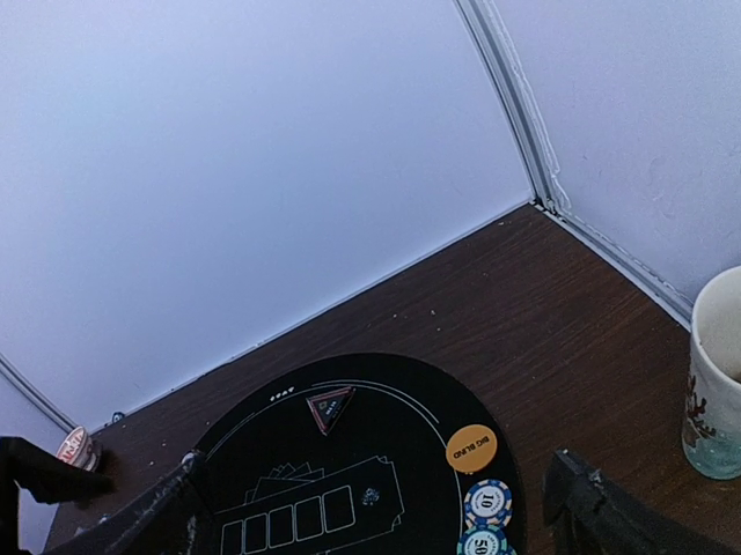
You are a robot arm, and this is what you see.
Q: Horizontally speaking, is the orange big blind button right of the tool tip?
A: Yes.
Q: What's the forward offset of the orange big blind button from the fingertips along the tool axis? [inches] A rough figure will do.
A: 7 in.
